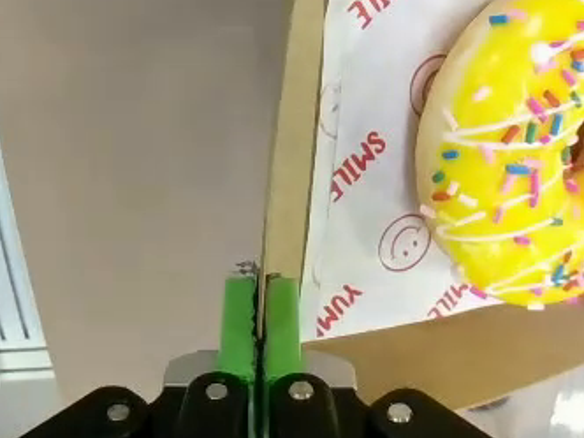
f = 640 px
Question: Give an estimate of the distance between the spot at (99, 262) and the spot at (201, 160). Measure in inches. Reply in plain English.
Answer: A string stretched from the spot at (99, 262) to the spot at (201, 160) would measure 4.8in.

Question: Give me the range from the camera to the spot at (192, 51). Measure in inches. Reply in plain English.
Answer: The spot at (192, 51) lies at roughly 17.8in from the camera.

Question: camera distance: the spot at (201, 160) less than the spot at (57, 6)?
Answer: No

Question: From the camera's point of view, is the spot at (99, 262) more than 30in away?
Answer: No

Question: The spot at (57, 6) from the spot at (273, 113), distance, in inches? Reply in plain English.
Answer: The Euclidean distance from the spot at (57, 6) to the spot at (273, 113) measures 7.1in.

